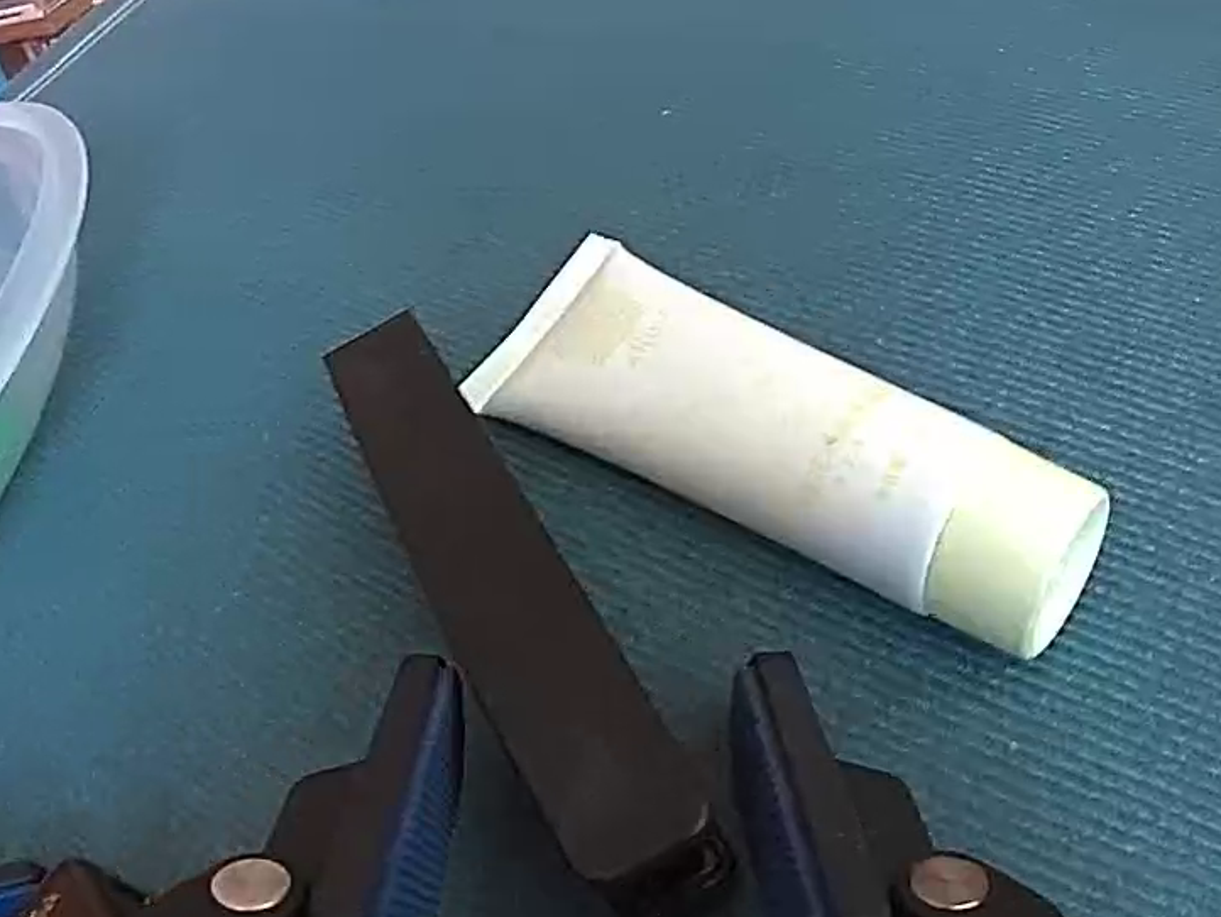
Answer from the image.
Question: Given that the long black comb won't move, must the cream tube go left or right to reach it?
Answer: left

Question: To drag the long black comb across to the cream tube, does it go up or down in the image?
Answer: up

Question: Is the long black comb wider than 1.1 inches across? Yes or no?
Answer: no

